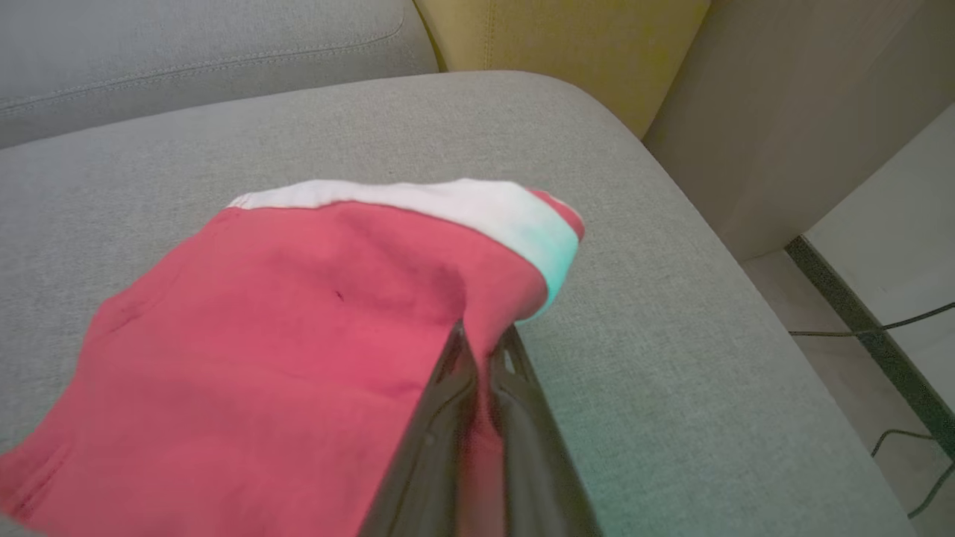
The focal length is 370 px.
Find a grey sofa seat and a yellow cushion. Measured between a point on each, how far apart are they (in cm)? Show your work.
Grey sofa seat: at (718, 452), depth ≈ 16.1 cm
Yellow cushion: at (608, 45), depth ≈ 41.4 cm
Gap in the image plane ≈ 36.2 cm
Depth gap = 41.4 − 16.1 = 25.3 cm
Distance = √(gap in the image plane² + depth gap²) = √(36.2² + 25.3²) = 44.2 cm
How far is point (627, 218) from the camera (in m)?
0.233
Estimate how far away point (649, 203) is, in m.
0.247
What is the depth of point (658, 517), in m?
0.146
